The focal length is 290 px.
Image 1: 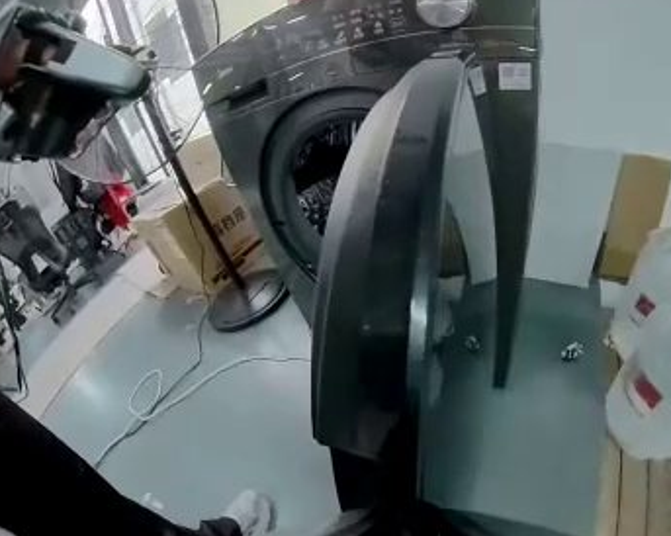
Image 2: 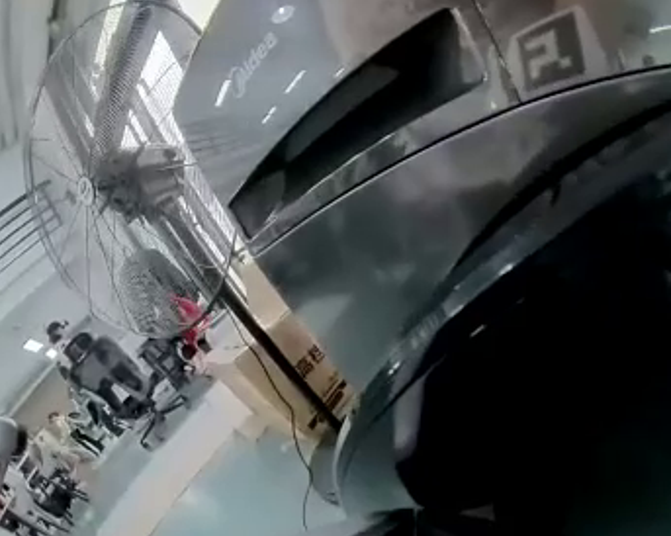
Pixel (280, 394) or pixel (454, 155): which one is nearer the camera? Pixel (454, 155)
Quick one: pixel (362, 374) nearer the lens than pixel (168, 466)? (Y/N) Y
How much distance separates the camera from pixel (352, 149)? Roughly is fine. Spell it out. One hundred thirty-three millimetres
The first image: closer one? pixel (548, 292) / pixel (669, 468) Pixel (669, 468)
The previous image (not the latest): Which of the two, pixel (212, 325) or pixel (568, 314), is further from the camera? Pixel (212, 325)
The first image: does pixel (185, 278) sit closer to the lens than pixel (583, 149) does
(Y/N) N
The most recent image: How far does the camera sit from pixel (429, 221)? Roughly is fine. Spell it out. One hundred twenty-four millimetres
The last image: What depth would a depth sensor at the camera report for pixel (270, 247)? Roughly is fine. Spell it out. Two hundred eleven millimetres
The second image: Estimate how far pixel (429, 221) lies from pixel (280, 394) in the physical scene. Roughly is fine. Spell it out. One thousand thirty-two millimetres
